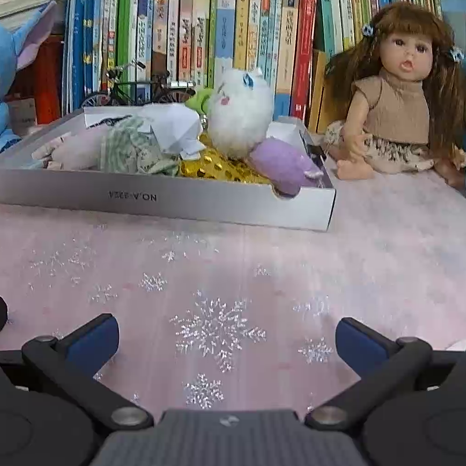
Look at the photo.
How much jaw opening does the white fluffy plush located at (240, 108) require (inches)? The white fluffy plush located at (240, 108): about 2.0in.
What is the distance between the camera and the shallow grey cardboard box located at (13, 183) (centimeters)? The shallow grey cardboard box located at (13, 183) sits about 24.5cm away.
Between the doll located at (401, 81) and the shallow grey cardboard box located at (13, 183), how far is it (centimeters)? They're about 42.2cm apart.
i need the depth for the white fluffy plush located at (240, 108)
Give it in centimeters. Depth: 24.0cm.
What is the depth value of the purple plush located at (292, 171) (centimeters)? It's about 25.8cm away.
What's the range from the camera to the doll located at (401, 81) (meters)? It's about 0.342m away.
